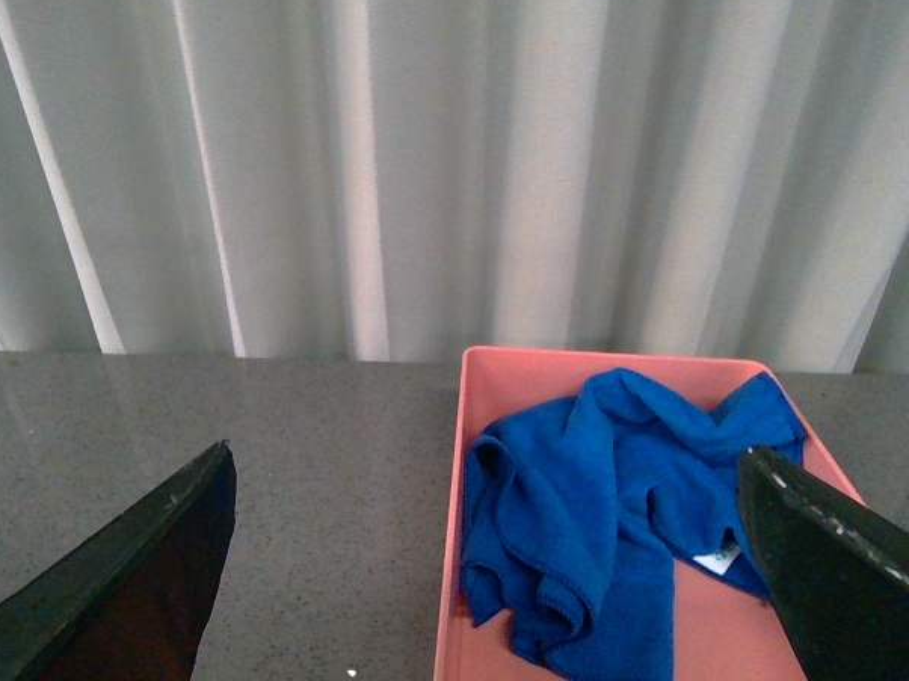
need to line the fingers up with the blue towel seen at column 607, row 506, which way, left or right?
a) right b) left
a
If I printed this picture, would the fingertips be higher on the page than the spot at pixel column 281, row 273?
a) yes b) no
b
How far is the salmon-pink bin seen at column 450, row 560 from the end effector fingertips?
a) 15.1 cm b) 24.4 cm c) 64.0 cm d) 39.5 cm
b
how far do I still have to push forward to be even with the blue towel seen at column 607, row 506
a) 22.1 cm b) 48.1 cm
a
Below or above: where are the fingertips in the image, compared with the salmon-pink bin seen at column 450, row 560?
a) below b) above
b
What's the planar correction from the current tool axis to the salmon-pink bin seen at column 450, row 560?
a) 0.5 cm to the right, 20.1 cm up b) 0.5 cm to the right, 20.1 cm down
b
